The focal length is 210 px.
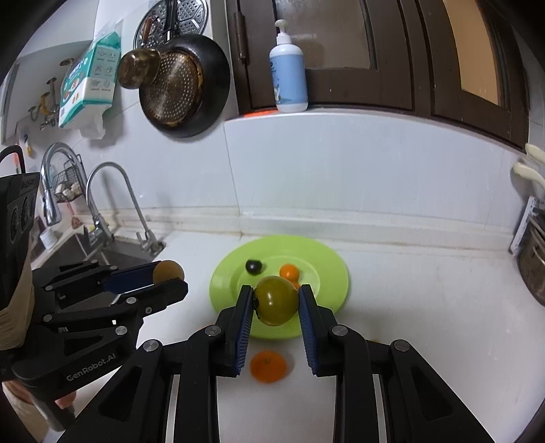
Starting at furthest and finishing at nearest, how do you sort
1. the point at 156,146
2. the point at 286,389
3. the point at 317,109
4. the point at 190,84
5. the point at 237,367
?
1. the point at 156,146
2. the point at 317,109
3. the point at 190,84
4. the point at 286,389
5. the point at 237,367

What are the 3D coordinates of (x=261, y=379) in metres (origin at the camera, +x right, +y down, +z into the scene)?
(-0.015, 0.158, 0.189)

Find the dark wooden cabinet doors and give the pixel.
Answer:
(392, 61)

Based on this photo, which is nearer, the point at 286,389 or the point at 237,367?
the point at 237,367

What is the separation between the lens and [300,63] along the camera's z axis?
26.7cm

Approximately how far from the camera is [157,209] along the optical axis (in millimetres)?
522

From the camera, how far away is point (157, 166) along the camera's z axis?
0.441m

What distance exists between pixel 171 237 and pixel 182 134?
26.2 centimetres

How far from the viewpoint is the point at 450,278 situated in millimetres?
278

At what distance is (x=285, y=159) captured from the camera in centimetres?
36.4

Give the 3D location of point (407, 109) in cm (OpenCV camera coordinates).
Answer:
(25.9, -24.3, 29.6)

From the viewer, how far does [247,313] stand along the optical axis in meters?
0.089

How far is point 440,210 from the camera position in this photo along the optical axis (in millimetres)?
326

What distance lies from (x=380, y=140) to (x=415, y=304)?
0.889 ft

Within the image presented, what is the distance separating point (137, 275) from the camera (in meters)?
0.140

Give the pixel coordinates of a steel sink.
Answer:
(78,245)

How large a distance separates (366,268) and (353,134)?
230 mm

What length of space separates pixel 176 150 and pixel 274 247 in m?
0.303

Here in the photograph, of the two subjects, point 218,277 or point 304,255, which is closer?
point 218,277

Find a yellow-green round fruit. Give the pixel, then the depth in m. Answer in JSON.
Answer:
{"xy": [276, 300], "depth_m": 0.103}
